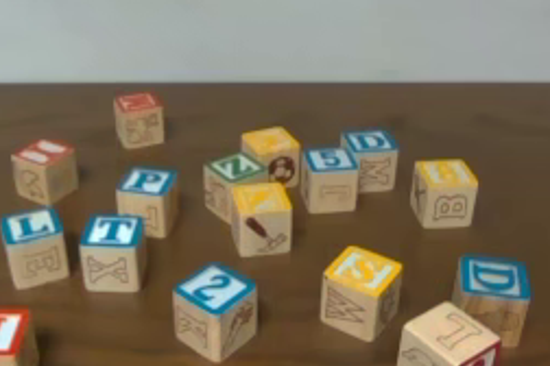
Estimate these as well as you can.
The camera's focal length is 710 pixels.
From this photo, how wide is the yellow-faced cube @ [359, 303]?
About 3.8 cm
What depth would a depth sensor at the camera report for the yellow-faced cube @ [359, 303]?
About 34.0 cm
